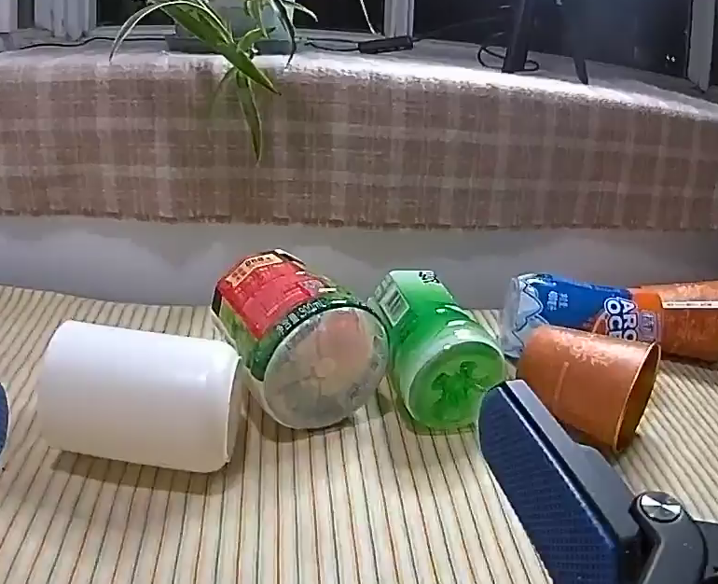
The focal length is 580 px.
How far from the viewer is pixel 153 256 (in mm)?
469

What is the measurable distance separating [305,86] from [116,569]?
361mm

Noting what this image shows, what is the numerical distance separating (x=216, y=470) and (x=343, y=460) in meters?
0.071

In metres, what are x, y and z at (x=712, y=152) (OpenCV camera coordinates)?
(0.391, -0.131, 0.524)

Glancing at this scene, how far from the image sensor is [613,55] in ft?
4.178

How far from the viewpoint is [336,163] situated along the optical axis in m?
0.460

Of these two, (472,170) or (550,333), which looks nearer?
(550,333)

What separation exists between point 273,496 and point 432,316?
0.145 meters

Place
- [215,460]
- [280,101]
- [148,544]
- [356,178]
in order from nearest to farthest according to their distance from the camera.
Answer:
[148,544] → [215,460] → [280,101] → [356,178]

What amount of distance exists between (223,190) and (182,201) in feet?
0.116

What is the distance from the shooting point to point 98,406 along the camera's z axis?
0.833 feet

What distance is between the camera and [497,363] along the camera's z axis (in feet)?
1.104

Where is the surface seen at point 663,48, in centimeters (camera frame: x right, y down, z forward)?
(85.0, -60.0, 128.7)

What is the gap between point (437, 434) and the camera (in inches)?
13.64

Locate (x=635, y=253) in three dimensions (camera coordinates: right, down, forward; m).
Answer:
(0.296, -0.032, 0.561)

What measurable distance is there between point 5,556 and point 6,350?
0.188 m

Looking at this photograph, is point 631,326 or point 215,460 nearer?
point 215,460

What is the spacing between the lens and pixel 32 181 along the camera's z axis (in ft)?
1.370

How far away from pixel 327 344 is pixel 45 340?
21.6cm

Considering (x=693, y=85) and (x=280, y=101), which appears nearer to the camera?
(x=280, y=101)

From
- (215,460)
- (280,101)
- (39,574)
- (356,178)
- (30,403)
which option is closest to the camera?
(39,574)

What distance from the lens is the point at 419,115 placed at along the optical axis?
45.3 centimetres

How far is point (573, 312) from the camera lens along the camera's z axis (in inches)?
15.68
